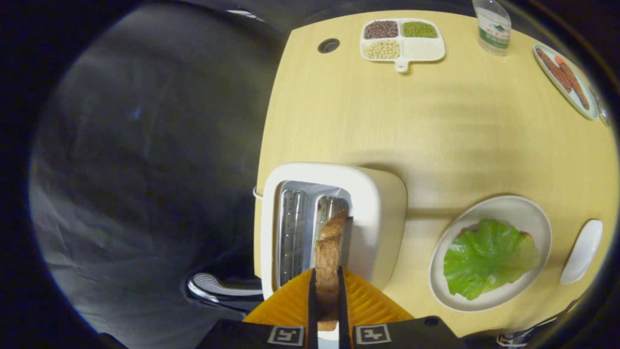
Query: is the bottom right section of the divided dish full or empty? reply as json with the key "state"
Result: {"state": "empty"}
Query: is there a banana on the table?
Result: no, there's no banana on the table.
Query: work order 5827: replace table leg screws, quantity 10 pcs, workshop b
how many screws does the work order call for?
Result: 10 pcs
Query: Under 9in from the camera, point (208,111)? (yes/no)
Result: no
Query: depth from camera for point (479,91)
A rough figure will do.
Result: ~8in
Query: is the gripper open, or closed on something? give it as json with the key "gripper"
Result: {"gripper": "closed on something"}
Query: Need depth of the white toaster at (374,212) from the camera. A rough figure will do.
Result: ~6in
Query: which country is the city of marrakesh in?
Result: morocco
